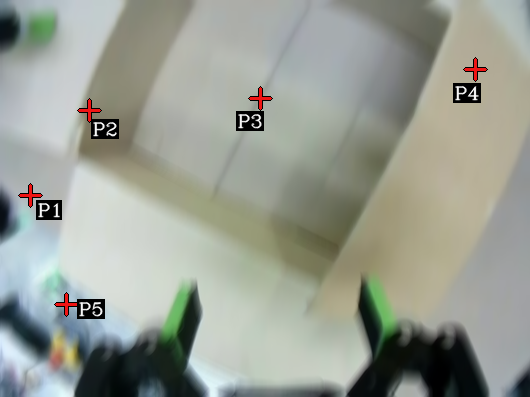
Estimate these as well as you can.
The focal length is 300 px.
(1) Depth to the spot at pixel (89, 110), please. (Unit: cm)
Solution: 23 centimeters
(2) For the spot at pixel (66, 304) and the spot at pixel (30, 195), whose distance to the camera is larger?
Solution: the spot at pixel (66, 304)
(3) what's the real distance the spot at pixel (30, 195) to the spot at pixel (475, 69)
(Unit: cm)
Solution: 56 centimeters
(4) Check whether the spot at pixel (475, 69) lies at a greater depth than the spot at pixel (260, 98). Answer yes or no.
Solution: no
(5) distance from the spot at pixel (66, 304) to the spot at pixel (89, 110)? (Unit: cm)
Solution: 57 centimeters
